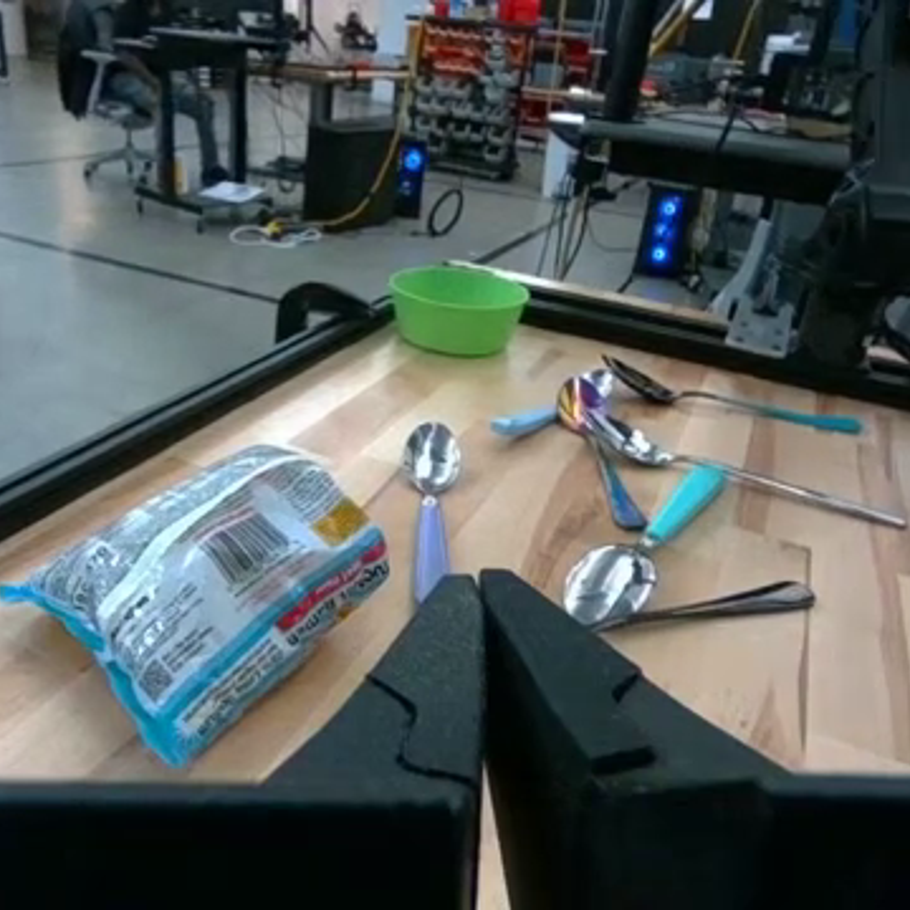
> Please estimate how far the food packet near [200, 592] lies from the spoon near [430, 463].
It comes to 0.217 metres.
> How wide must the gripper open to fit around the food packet near [200, 592]?
Probably around 0.113 metres.
> What's the distance to the spoon near [430, 463] from the camera position?
0.486 metres.
> What depth does the camera see the food packet near [200, 592] at?
0.294 metres.
